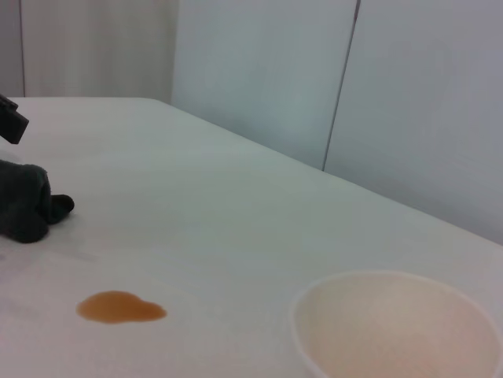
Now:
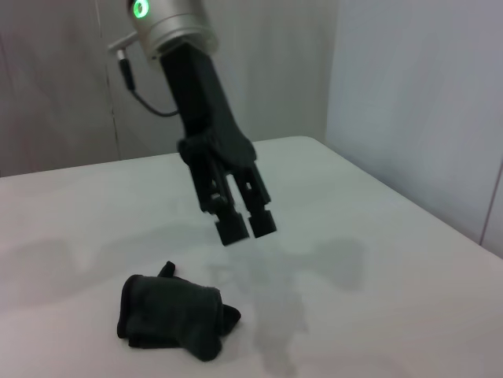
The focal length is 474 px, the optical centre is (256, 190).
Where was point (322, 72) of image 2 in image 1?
[167, 47]
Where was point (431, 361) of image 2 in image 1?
[286, 237]
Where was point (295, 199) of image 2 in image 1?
[141, 135]
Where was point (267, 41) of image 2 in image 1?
[108, 19]
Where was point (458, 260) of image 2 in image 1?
[304, 177]
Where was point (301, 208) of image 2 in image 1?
[147, 141]
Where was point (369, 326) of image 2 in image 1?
[223, 217]
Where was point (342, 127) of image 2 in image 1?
[189, 88]
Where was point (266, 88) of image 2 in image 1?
[106, 69]
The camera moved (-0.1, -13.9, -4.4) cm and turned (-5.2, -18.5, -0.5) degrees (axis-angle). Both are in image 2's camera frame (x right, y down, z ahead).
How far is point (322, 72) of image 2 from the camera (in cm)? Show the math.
In image 1: (167, 47)
Lens distortion: small
Corrected for the turn = (167, 47) rotated by (5.2, 18.5, 0.5) degrees = (323, -1)
Parallax in y = -1 - 72 = -73 px
Pixels from centre = -1 - 190 = -191 px
Depth = (focal length · move down - pixels from centre · move ahead) / parallax = (474 · (-13.9) - (-191) · (-4.4)) / (-73) = (-6588.6 - 840.4) / (-73) = -7429 / (-73) = 101.8 cm
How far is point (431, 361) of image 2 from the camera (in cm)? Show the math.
In image 1: (286, 237)
Lens distortion: small
Corrected for the turn = (286, 237) rotated by (5.2, 18.5, 0.5) degrees = (448, 196)
Parallax in y = 196 - 361 = -165 px
Pixels from centre = 196 - 190 = 6 px
Depth = (focal length · move down - pixels from centre · move ahead) / parallax = (474 · (-13.9) - 6 · (-4.4)) / (-165) = (-6588.6 - (-26.4)) / (-165) = -6562.2 / (-165) = 39.8 cm
